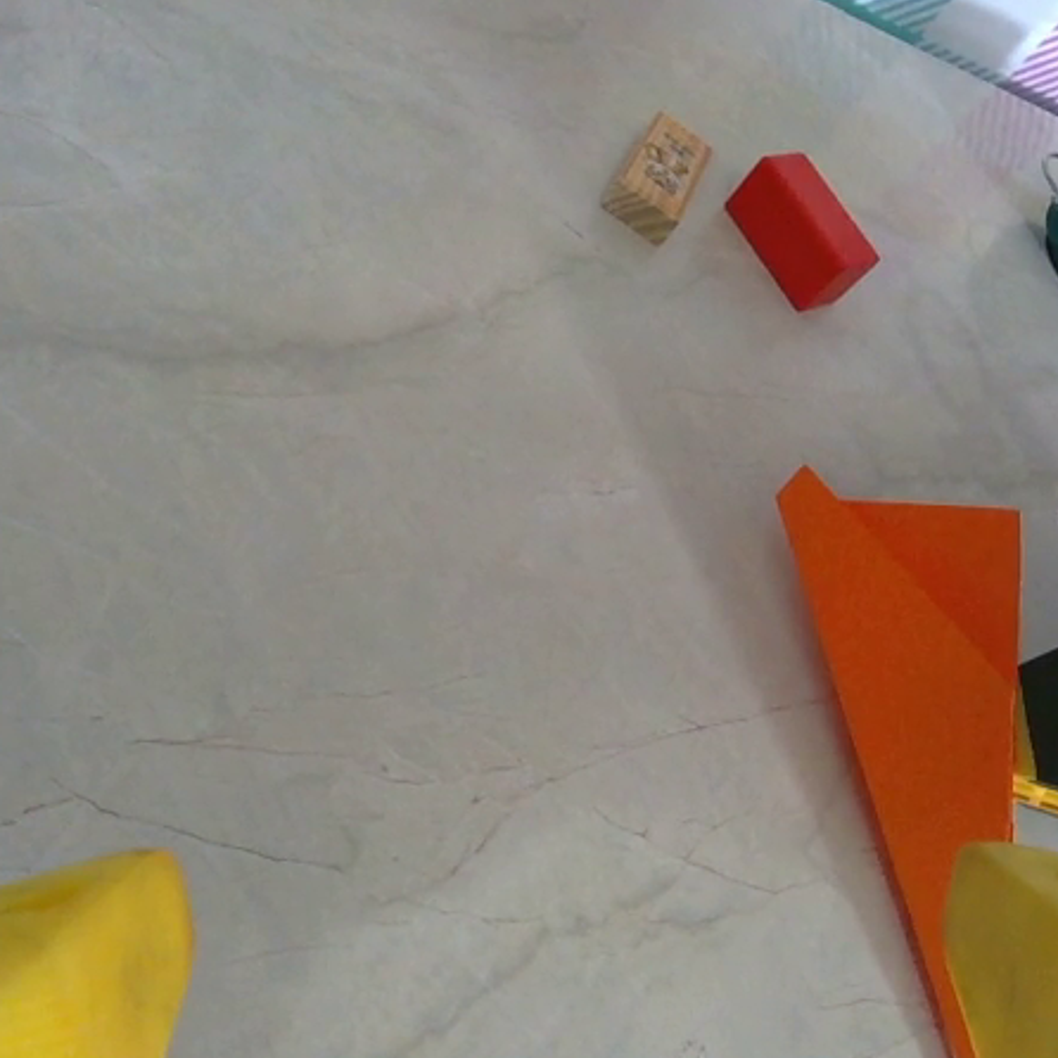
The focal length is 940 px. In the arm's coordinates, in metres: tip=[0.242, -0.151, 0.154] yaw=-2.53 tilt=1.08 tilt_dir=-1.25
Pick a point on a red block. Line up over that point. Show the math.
Red block: at (786, 209)
Spot straight below the gripper: (259, 1014)
Gap right in the image ≈ 0.158 m
Gap up in the image ≈ 0.301 m
Image right, in the arm's axes = (cos(yaw), sin(yaw)) = (cos(-2.53), sin(-2.53)) = (-0.819, -0.574)
Image up, in the arm's axes = (-sin(yaw), cos(yaw)) = (0.574, -0.819)
Move = gap right · image right + gap up · image up = 0.158 · (-0.819, -0.574) + 0.301 · (0.574, -0.819) = (0.043, -0.337) m
New position = tip + move = (0.242, -0.151) + (0.043, -0.337) = (0.285, -0.488) m
Distance to move = √(0.043² + (-0.337)²) = 0.340 m
Lined up before moving (within 0.02 m)? 0.340 ≥ 0.02, so no
